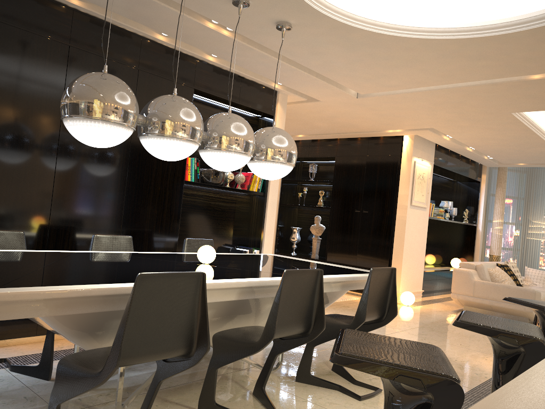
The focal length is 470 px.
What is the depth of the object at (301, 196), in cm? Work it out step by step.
Edges: (305, 187), (302, 205)
True span ≈ 35.8 cm
Apparent span = √((305 − 302)² + (205 − 187)²) = 18 px
Distance = focal length × true span ÷ apparent span = 470 × 35.8 ÷ 18 = 934.8 cm
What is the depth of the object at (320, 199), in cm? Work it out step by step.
Edges: (321, 190), (320, 206)
True span ≈ 31.5 cm
Apparent span = √((321 − 320)² + (206 − 190)²) = 16 px
Distance = focal length × true span ÷ apparent span = 470 × 31.5 ÷ 16 = 925.3 cm
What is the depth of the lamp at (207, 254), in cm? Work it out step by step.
Edges: (196, 254), (216, 254)
True span ≈ 13.1 cm
Apparent span = 216 − 196 = 20 px
Distance = focal length × true span ÷ apparent span = 470 × 13.1 ÷ 20 = 307.9 cm
